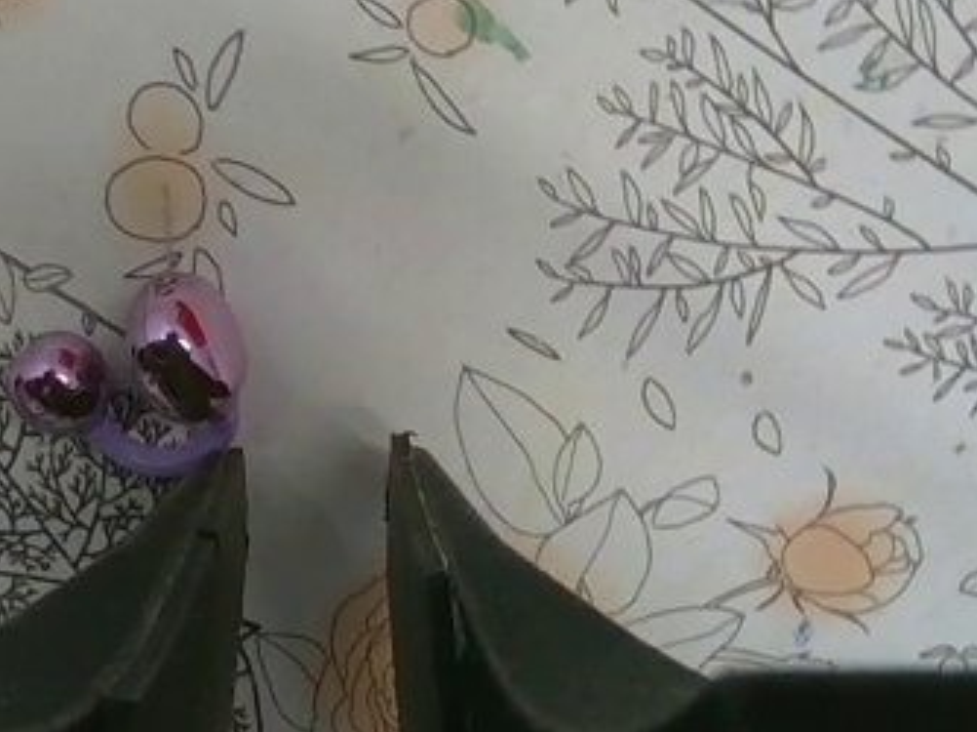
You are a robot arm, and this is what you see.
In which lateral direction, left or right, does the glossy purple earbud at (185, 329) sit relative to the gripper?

left

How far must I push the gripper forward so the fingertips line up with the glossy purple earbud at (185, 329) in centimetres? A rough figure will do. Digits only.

1

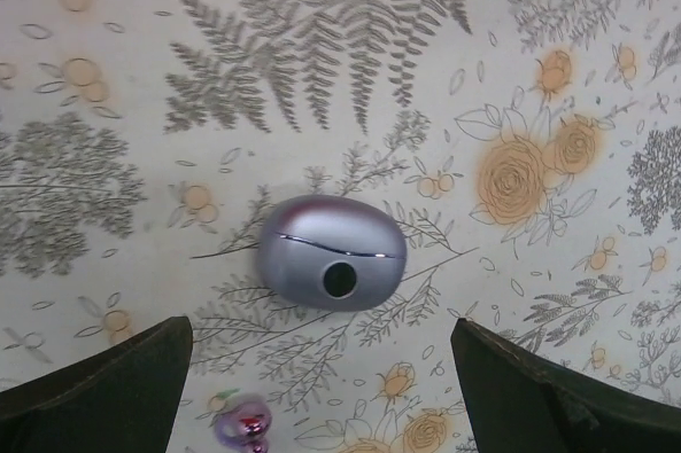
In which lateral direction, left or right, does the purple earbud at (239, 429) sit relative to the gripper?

left

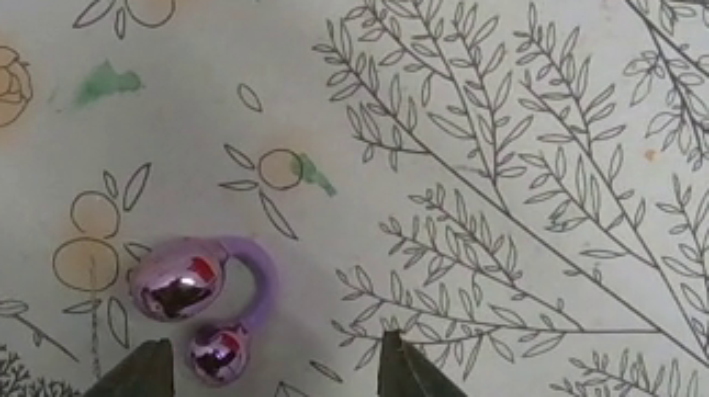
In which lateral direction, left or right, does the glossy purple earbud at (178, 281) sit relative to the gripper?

left

